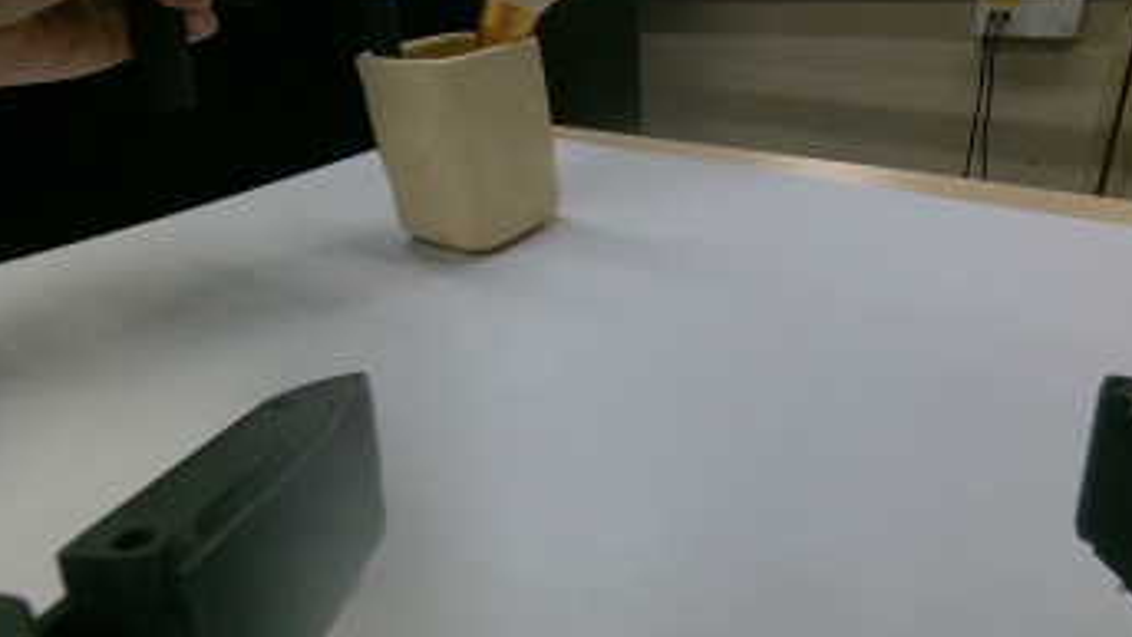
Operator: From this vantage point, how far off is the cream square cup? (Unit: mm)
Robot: around 366mm
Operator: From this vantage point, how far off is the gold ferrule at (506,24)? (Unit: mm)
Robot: around 387mm
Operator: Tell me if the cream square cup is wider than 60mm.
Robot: yes
